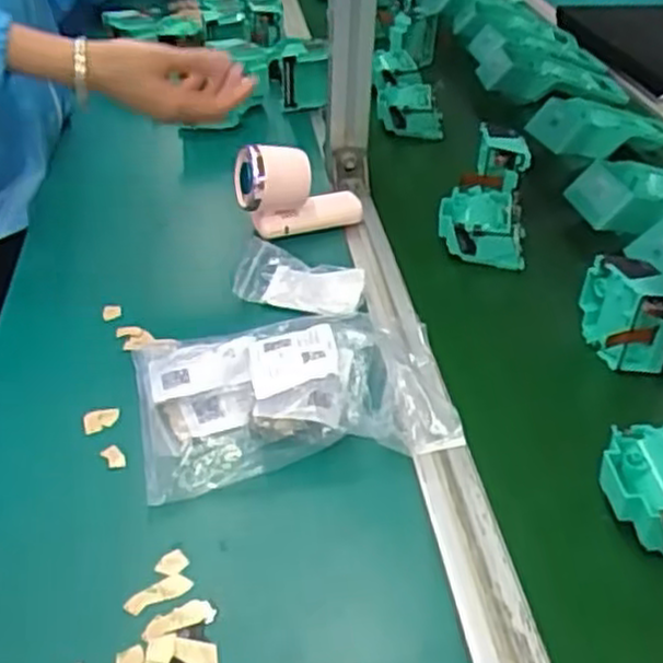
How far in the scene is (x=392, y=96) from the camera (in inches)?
38.59

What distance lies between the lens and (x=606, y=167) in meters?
0.809

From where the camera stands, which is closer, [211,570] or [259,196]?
[211,570]

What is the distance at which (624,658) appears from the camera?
49.1cm

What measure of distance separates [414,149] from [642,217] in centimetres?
30.5

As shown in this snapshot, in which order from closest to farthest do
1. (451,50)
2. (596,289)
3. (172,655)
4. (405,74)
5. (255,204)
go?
(172,655), (596,289), (255,204), (405,74), (451,50)

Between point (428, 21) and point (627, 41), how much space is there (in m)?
0.306

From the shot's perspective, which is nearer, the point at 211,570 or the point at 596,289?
the point at 211,570

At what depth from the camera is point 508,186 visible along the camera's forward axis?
796mm

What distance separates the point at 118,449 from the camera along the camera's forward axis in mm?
537

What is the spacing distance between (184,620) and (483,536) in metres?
0.179

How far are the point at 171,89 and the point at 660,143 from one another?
57.9 cm

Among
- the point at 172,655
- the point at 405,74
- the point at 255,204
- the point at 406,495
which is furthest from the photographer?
the point at 405,74

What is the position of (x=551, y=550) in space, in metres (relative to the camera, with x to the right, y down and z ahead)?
(0.142, 0.141, 0.542)

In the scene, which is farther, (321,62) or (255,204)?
(321,62)

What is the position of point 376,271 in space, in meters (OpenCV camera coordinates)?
(0.041, -0.054, 0.738)

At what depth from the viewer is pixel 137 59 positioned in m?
0.649

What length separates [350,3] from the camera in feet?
2.757

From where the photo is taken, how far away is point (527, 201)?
0.853 meters

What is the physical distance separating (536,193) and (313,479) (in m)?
0.476

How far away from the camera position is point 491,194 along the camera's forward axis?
0.780m

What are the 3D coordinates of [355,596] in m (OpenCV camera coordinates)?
(0.013, 0.145, 0.460)

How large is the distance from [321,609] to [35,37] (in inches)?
18.67
